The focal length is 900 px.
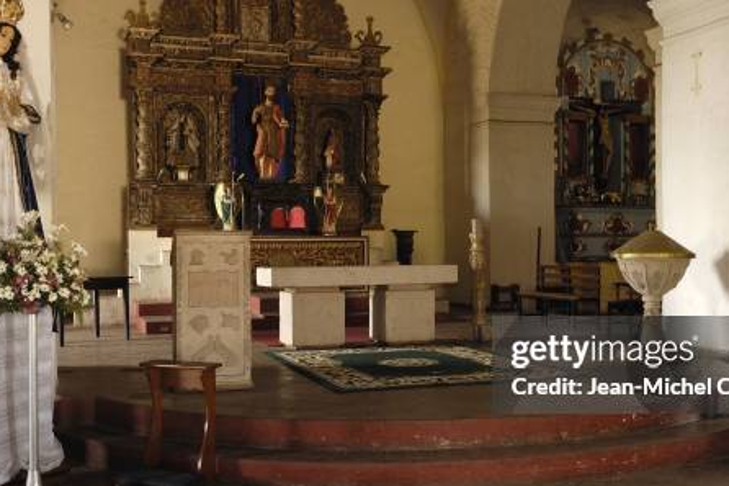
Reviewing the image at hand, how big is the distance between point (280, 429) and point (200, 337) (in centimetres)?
146

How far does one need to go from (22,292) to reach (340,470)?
2.02 meters

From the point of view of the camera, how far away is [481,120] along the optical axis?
13409mm

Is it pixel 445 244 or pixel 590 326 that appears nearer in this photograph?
pixel 590 326

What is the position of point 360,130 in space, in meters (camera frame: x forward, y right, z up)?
(14.12, -0.06, 1.76)

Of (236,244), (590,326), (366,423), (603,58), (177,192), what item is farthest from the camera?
(603,58)

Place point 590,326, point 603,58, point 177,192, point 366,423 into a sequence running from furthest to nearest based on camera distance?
point 603,58
point 177,192
point 590,326
point 366,423

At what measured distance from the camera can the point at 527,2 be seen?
1265cm

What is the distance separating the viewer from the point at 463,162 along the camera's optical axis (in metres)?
14.0

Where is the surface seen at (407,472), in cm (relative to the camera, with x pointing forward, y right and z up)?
(525, 25, -133)

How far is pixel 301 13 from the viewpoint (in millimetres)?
13863

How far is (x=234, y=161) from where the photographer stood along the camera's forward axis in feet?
44.6

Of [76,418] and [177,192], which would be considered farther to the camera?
[177,192]

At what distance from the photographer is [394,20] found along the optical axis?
1477cm

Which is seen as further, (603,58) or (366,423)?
(603,58)

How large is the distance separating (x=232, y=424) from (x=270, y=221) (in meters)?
7.91

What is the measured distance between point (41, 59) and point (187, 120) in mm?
7174

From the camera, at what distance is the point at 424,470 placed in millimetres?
5255

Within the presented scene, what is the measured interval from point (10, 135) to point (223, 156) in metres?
7.87

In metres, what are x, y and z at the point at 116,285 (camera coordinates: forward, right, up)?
(10.37, -2.80, -0.48)

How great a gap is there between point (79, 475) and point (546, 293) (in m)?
6.32

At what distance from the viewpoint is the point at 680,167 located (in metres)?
7.89

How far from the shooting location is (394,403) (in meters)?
6.32
